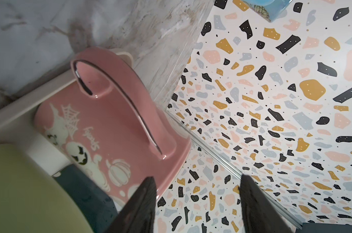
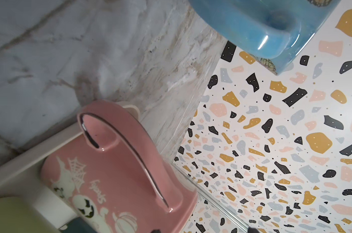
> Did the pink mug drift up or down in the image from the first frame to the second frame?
down
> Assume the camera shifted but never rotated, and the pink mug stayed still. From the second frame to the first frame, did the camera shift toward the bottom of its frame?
yes
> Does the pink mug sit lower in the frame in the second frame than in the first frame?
yes
